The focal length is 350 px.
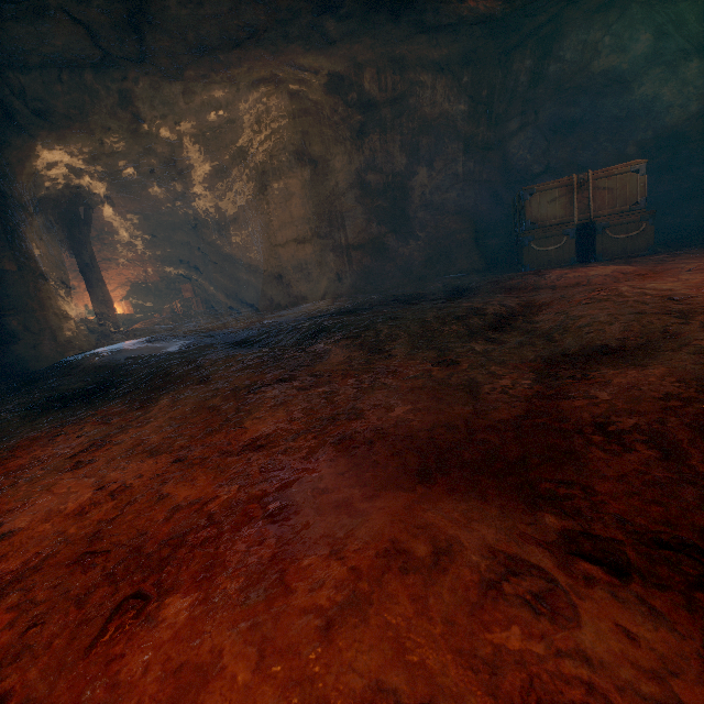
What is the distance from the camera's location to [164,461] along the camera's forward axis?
6.06ft

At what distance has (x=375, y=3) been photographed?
618 centimetres

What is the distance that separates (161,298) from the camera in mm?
16172

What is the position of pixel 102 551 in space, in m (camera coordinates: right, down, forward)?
(-0.87, 0.70, 1.23)

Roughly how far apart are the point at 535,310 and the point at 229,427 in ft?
10.5

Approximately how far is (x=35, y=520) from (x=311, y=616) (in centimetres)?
150

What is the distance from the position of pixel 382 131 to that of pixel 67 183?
8.52 metres

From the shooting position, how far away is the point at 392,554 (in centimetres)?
91

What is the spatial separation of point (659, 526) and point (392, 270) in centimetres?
998

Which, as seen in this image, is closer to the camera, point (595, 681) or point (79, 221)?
point (595, 681)

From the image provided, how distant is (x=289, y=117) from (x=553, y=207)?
6429 millimetres

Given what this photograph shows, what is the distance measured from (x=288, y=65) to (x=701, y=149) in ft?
32.5

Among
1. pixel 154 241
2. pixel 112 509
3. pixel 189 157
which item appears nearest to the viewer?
pixel 112 509

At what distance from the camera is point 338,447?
5.42 ft

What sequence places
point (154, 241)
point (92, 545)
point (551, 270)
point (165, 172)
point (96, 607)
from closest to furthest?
1. point (96, 607)
2. point (92, 545)
3. point (551, 270)
4. point (165, 172)
5. point (154, 241)

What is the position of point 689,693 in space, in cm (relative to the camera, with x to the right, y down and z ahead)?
(55, 56, 58)

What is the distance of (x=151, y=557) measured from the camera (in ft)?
3.84

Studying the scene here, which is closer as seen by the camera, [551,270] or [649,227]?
[551,270]

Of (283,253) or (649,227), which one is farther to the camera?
(283,253)

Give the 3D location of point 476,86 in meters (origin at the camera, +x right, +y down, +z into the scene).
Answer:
(3.18, -6.76, 8.95)

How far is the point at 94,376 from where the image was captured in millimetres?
4625

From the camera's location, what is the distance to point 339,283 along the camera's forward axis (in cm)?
964

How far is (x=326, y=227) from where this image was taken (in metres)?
9.88
